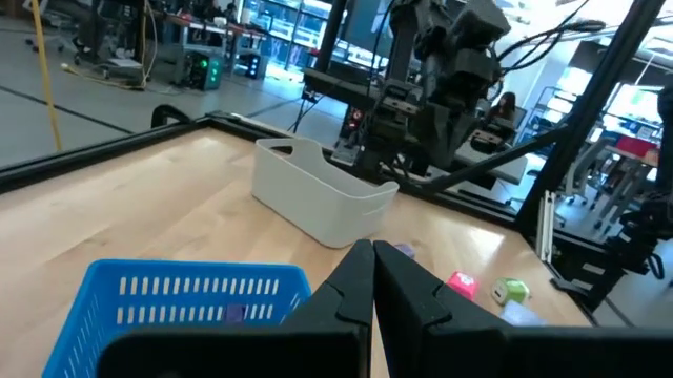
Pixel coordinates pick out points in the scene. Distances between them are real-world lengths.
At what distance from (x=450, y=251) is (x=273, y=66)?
451.9 cm

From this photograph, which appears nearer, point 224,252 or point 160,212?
point 224,252

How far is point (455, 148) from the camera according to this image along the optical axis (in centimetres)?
42.3

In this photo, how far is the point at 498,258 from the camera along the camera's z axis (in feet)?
1.917

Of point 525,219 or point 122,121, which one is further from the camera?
point 122,121

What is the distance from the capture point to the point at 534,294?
1.656 ft

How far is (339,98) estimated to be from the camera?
116.4 cm

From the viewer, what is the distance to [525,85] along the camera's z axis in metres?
3.894

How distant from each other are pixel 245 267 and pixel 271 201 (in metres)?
0.224

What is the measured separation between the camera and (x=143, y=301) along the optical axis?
0.253 m

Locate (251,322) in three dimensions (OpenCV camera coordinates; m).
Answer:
(-0.076, 0.113, 0.295)

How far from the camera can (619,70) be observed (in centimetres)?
61.8

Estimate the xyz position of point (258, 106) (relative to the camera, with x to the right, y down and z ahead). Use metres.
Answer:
(-1.056, -1.124, 4.438)

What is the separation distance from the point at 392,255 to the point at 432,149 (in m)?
0.360

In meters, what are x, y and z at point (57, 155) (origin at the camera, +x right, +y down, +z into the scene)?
(-0.353, -0.046, 0.422)

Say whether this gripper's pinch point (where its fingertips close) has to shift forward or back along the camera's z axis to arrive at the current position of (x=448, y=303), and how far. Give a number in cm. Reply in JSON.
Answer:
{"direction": "back", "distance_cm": 4.4}

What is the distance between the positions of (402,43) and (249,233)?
1.684 feet

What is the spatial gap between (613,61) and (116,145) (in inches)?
33.95

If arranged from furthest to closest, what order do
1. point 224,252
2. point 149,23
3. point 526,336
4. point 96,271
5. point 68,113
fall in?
point 149,23 → point 68,113 → point 224,252 → point 96,271 → point 526,336

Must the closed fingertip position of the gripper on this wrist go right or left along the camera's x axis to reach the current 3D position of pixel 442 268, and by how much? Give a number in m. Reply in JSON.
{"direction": "right", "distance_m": 0.140}

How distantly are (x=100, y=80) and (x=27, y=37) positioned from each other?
1791 mm

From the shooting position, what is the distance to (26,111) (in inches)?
99.14

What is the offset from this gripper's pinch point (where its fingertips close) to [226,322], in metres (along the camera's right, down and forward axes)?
(-0.102, 0.088, 0.169)

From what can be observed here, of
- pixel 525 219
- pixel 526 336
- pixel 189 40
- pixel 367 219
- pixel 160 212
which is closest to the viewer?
pixel 526 336

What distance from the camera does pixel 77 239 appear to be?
32.8 cm

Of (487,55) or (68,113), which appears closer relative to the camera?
(487,55)

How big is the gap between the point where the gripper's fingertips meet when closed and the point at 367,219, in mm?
364
